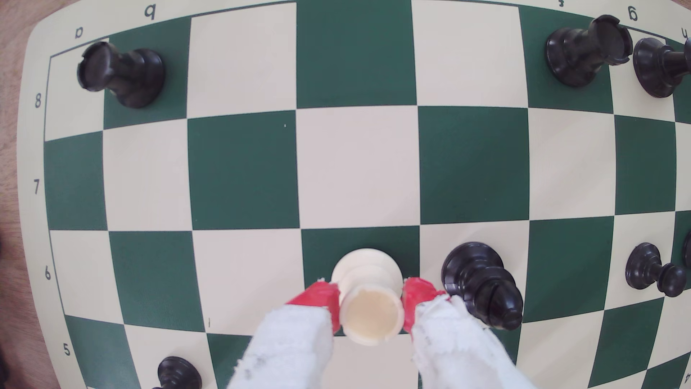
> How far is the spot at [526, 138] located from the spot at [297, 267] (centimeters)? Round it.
9
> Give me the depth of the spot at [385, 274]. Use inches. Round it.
5
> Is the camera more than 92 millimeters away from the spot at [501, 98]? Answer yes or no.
Yes
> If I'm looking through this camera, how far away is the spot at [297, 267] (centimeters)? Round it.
14
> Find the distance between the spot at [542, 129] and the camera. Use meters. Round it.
0.14
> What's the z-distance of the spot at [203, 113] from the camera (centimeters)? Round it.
13
